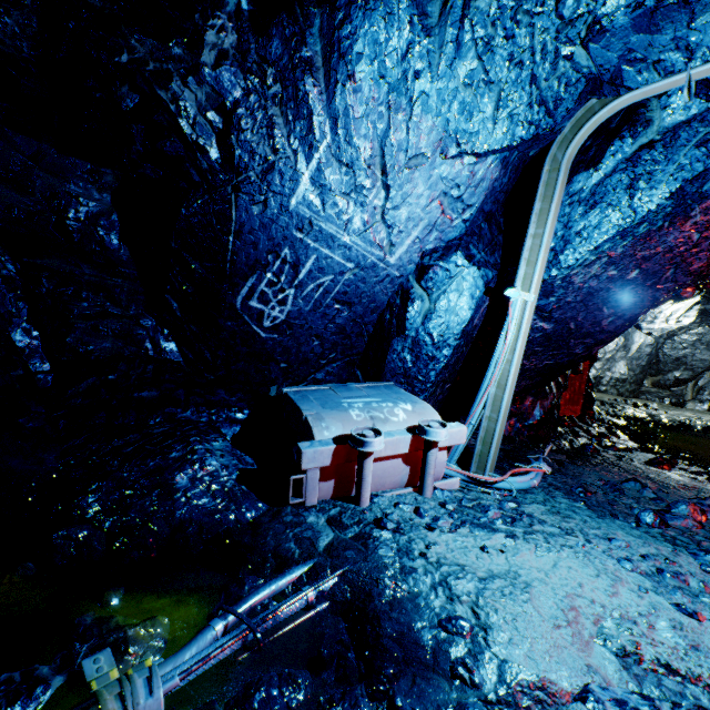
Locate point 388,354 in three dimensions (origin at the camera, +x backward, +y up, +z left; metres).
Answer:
(-4.21, 0.01, -0.40)

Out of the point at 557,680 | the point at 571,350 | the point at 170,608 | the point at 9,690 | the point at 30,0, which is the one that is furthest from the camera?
the point at 571,350

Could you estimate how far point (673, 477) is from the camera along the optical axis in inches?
190

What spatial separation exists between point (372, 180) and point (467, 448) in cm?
367

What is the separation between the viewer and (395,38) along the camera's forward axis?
8.46ft

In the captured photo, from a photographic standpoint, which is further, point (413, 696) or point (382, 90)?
point (382, 90)

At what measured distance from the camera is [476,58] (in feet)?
9.02

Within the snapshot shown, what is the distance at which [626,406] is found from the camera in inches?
464

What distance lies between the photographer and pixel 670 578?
2.36m

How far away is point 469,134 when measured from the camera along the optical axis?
10.3ft

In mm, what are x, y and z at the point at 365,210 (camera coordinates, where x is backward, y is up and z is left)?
(-3383, 1380, -100)

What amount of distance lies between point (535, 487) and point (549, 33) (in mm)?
3960

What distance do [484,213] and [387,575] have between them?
3.51m

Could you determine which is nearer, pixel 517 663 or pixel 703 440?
pixel 517 663

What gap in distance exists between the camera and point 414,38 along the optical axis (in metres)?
2.60

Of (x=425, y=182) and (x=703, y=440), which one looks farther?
(x=703, y=440)

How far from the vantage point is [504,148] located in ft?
10.5

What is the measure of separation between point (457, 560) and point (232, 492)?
1687mm

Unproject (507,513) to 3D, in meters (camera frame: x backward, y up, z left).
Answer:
(-3.06, -1.36, -1.31)

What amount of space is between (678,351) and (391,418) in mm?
17514

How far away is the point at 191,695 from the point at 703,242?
5.09 m

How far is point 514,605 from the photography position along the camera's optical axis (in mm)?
1965

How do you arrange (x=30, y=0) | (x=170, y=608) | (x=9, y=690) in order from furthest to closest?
(x=30, y=0)
(x=170, y=608)
(x=9, y=690)
